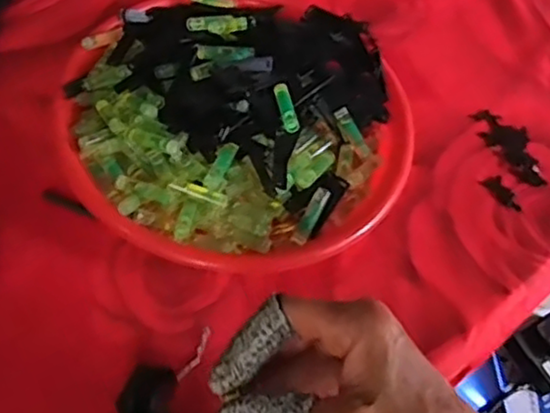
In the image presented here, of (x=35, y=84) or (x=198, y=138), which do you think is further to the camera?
(x=35, y=84)

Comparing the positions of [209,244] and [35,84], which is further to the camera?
[35,84]

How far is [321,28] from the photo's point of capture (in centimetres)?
51.9

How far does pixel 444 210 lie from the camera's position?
487 mm

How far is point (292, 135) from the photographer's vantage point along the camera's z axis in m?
0.452

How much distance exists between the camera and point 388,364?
0.301 metres

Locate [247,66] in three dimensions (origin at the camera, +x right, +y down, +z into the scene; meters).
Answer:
(-0.019, -0.097, 0.458)

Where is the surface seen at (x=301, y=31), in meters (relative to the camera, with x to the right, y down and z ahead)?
(0.020, -0.136, 0.511)

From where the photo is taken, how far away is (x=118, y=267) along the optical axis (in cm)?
44.2

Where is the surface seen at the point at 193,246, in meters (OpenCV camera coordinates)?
(-0.052, 0.024, 0.429)

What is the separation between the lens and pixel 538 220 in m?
0.490

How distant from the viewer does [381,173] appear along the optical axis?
0.482 m

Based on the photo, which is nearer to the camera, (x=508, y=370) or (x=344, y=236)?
(x=344, y=236)

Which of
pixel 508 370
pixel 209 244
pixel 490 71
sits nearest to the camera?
pixel 209 244

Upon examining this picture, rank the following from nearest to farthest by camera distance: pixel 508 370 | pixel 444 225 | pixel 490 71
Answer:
pixel 444 225 → pixel 490 71 → pixel 508 370

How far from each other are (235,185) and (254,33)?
122 mm

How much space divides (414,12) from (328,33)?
0.387ft

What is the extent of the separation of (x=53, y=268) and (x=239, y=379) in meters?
0.178

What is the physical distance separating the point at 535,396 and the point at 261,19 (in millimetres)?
583

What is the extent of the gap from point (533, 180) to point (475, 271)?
93 mm

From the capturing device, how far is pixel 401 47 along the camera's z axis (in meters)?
0.574

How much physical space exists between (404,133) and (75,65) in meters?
0.247

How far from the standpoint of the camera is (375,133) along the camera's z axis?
19.38 inches
